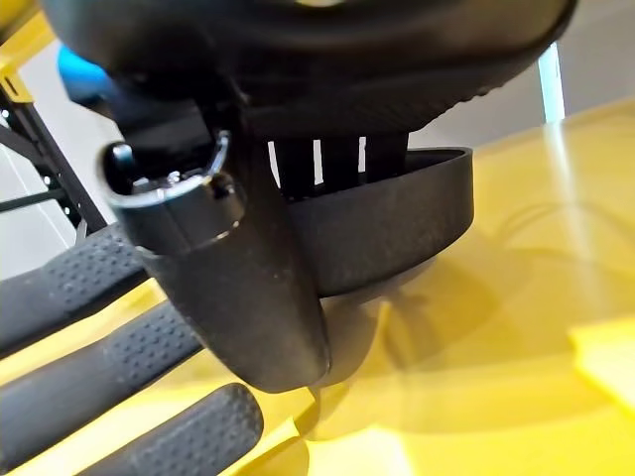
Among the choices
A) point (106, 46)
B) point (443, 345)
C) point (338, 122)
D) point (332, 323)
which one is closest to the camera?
point (106, 46)

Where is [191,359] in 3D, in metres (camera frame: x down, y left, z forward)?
(0.050, 0.056, 0.134)

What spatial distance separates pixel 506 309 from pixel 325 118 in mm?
86

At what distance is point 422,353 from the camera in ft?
0.30

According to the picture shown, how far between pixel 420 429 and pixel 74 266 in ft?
0.32

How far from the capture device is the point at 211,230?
0.175 ft

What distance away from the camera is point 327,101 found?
58 millimetres

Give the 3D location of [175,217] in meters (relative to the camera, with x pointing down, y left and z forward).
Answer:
(-0.005, 0.024, 0.051)

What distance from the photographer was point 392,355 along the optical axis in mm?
94

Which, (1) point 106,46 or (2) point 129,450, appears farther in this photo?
(2) point 129,450

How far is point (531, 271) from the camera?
10.9 centimetres

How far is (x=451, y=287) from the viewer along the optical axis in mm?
115

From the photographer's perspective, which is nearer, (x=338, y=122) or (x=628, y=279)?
(x=338, y=122)

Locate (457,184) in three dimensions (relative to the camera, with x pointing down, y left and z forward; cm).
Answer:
(-1.8, -4.0, 8.4)

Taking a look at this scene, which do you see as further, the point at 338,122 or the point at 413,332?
the point at 413,332

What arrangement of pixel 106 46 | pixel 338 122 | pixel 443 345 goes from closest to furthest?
pixel 106 46 → pixel 338 122 → pixel 443 345

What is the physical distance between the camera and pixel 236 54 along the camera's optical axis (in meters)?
0.05

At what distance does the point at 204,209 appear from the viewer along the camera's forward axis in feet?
0.17

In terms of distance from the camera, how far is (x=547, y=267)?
109 millimetres

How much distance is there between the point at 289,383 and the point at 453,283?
0.07m

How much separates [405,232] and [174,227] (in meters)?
0.06

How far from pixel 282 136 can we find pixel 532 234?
11.8 centimetres

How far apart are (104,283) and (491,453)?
3.94 inches
